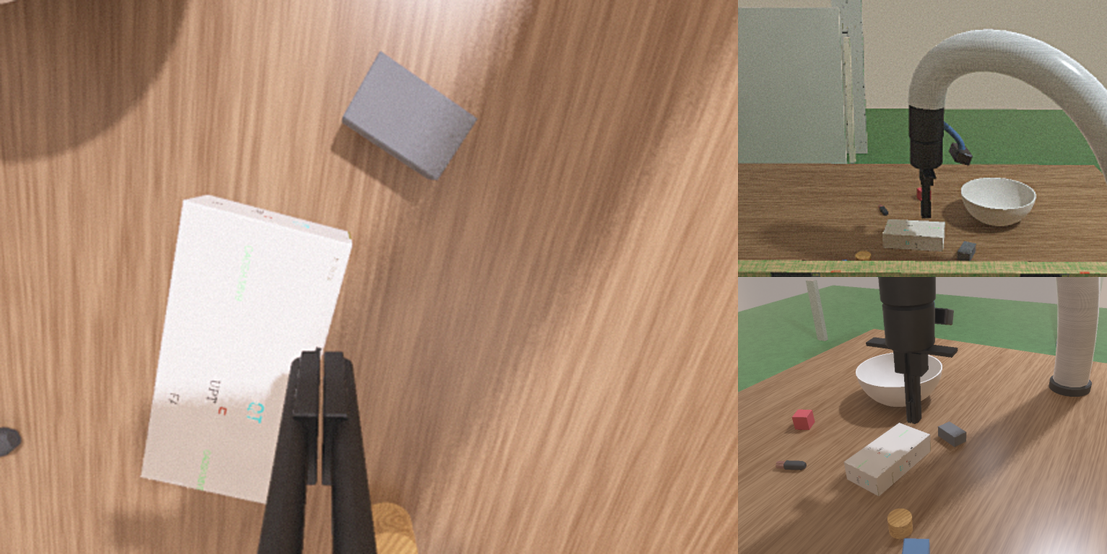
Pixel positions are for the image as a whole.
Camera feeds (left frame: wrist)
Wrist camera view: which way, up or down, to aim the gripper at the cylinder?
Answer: Down.
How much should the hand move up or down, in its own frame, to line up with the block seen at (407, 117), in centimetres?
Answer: Up: 8.6 centimetres.
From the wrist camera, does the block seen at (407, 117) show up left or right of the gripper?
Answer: Right.
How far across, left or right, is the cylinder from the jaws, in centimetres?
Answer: Right: 3.8 centimetres.
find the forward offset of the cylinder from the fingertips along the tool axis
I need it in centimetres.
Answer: Roughly 6.1 centimetres.
